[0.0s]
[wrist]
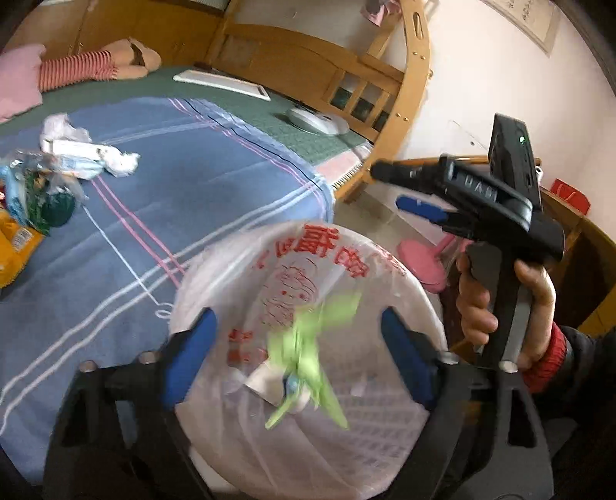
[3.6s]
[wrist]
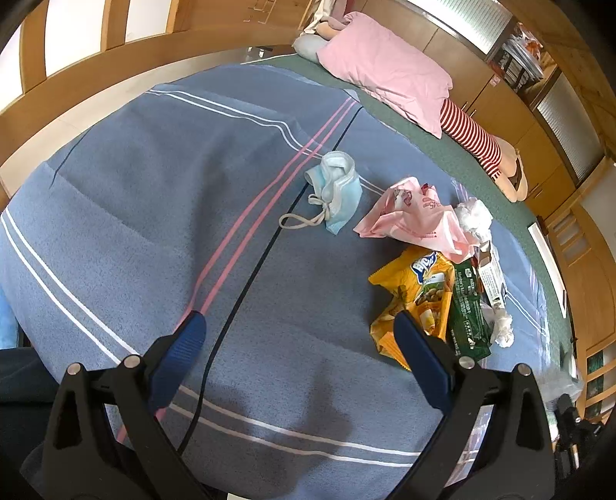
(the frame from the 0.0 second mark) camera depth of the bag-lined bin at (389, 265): 27.2 cm
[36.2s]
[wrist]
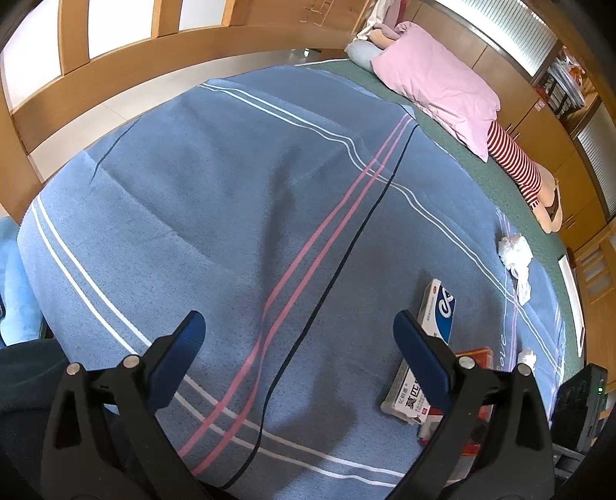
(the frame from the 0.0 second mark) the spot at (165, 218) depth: 25.5 cm
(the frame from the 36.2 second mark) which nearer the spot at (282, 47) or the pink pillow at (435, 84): the spot at (282, 47)
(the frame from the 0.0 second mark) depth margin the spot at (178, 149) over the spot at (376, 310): 7.9 cm
